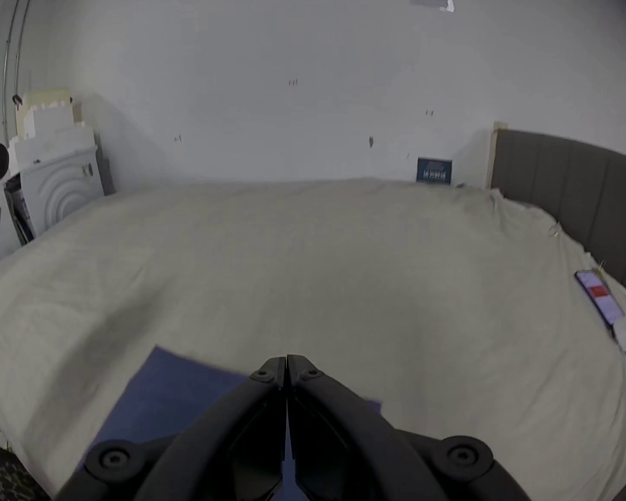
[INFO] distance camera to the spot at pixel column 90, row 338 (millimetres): 238
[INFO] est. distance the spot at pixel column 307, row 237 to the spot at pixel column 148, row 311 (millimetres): 333
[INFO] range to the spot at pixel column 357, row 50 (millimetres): 831
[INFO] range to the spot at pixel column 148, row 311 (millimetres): 302
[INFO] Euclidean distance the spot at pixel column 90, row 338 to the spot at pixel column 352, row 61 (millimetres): 1250
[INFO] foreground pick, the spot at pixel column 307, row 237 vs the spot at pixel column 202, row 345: spot at pixel column 202, row 345
